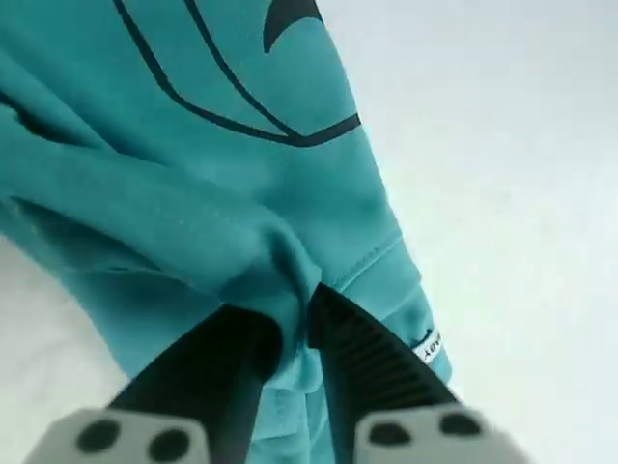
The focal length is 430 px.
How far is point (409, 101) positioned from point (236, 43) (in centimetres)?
8.1

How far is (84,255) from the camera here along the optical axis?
12.1 cm

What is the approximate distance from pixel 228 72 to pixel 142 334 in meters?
0.085

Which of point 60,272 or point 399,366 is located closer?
point 399,366

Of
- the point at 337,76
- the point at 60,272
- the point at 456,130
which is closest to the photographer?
the point at 60,272

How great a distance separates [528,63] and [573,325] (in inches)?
5.88

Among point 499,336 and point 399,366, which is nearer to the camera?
point 399,366

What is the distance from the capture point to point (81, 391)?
0.449 ft

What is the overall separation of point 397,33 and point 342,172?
0.229 ft

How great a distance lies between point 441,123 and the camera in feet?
0.642

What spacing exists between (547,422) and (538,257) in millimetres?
98

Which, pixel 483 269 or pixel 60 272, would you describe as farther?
pixel 483 269

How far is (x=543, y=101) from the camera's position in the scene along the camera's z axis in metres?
0.226

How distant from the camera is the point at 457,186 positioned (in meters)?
0.203

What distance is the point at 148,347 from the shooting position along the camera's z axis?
133mm

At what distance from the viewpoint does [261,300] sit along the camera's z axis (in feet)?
0.416

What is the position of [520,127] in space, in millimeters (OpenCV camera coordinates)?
(102, -53, 220)

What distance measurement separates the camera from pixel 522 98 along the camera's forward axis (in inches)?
8.61

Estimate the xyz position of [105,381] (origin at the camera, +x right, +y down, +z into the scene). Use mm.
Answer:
(-68, 48, 140)

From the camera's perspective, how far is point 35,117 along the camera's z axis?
0.380ft

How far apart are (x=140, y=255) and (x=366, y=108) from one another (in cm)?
10.4

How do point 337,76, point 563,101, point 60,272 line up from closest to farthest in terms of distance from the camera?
1. point 60,272
2. point 337,76
3. point 563,101

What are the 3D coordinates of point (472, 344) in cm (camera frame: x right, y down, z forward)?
(7.6, 5.6, 21.6)
